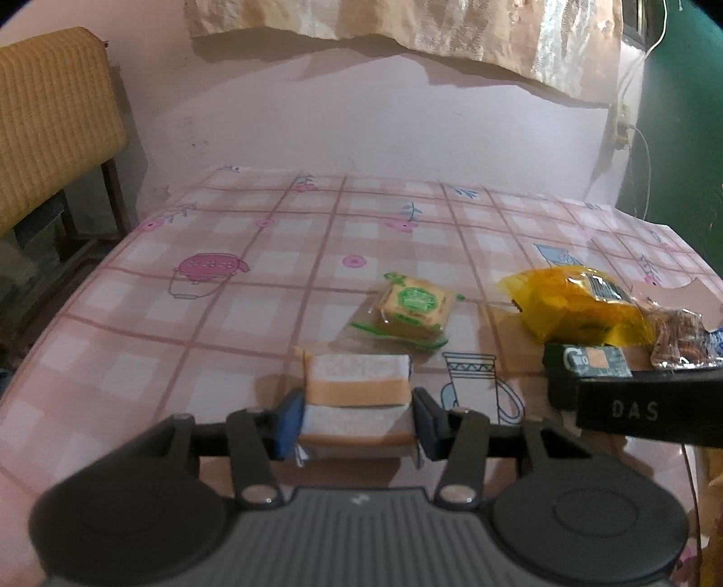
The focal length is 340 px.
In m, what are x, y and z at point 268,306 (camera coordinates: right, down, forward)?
(-0.060, -0.007, 0.214)

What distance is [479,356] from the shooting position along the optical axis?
191 millimetres

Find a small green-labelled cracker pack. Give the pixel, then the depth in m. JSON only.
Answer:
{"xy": [414, 309], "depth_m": 0.195}

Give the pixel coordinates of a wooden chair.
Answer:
(50, 136)

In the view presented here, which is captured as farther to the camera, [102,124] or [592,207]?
[102,124]

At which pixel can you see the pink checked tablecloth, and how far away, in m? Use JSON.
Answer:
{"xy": [226, 294], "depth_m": 0.221}

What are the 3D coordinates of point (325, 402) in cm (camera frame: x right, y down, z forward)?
(-1.4, 3.3, 12.8)

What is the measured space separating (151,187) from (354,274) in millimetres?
972

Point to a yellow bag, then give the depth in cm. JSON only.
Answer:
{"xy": [574, 307], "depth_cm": 17.3}

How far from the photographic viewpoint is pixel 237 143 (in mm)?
805

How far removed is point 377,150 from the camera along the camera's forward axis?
2.754ft

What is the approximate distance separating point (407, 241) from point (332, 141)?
2.230 feet

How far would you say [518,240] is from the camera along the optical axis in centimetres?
31.1

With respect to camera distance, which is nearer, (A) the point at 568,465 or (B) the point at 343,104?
(A) the point at 568,465

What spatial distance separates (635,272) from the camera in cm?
29.4

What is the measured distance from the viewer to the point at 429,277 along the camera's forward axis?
0.821ft

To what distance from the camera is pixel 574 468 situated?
0.06 meters

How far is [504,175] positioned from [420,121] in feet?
0.98

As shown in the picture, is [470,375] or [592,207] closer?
[470,375]

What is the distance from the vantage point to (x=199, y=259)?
25.3cm

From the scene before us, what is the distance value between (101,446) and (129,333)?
0.274 ft
